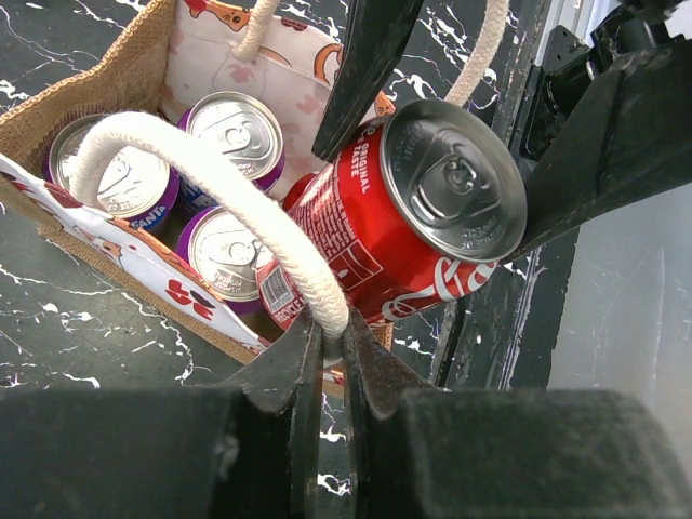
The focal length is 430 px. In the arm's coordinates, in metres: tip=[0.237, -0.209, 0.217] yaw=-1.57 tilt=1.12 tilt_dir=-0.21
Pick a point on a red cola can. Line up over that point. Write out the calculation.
Red cola can: at (416, 210)
Going straight down, the gripper lands at: (266, 328)
Gap right in the image ≈ 0.007 m
Gap up in the image ≈ 0.026 m
Image right, in the arm's axes = (cos(yaw), sin(yaw)) = (cos(-1.57), sin(-1.57)) = (0.001, -1.000)
Image up, in the arm's axes = (-sin(yaw), cos(yaw)) = (1.000, 0.001)
Move = gap right × image right + gap up × image up = 0.007 × (0.001, -1.000) + 0.026 × (1.000, 0.001) = (0.026, -0.007) m
Goal = tip + move = (0.237, -0.209) + (0.026, -0.007) = (0.263, -0.216) m
Distance to move = √(0.026² + (-0.007)²) = 0.027 m
Lined up before moving (within 0.02 m)? 0.027 ≥ 0.02, so no
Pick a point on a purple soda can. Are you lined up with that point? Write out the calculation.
Purple soda can: at (137, 189)
Going straight down, the gripper lands at: (266, 328)
Gap right in the image ≈ -0.071 m
Gap up in the image ≈ 0.067 m
Image right, in the arm's axes = (cos(yaw), sin(yaw)) = (cos(-1.57), sin(-1.57)) = (0.001, -1.000)
Image up, in the arm's axes = (-sin(yaw), cos(yaw)) = (1.000, 0.001)
Move = gap right × image right + gap up × image up = -0.071 × (0.001, -1.000) + 0.067 × (1.000, 0.001) = (0.067, 0.071) m
Goal = tip + move = (0.237, -0.209) + (0.067, 0.071) = (0.304, -0.138) m
Distance to move = √(0.067² + 0.071²) = 0.098 m
Lined up (within 0.02 m)? 0.098 ≥ 0.02, so no
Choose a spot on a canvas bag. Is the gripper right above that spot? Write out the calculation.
Canvas bag: at (171, 58)
Going straight down, the gripper lands at: (266, 328)
Gap right in the image ≈ -0.062 m
Gap up in the image ≈ 0.156 m
Image right, in the arm's axes = (cos(yaw), sin(yaw)) = (cos(-1.57), sin(-1.57)) = (0.001, -1.000)
Image up, in the arm's axes = (-sin(yaw), cos(yaw)) = (1.000, 0.001)
Move = gap right × image right + gap up × image up = -0.062 × (0.001, -1.000) + 0.156 × (1.000, 0.001) = (0.156, 0.062) m
Goal = tip + move = (0.237, -0.209) + (0.156, 0.062) = (0.393, -0.147) m
Distance to move = √(0.156² + 0.062²) = 0.168 m
Lined up (within 0.02 m)? 0.168 ≥ 0.02, so no
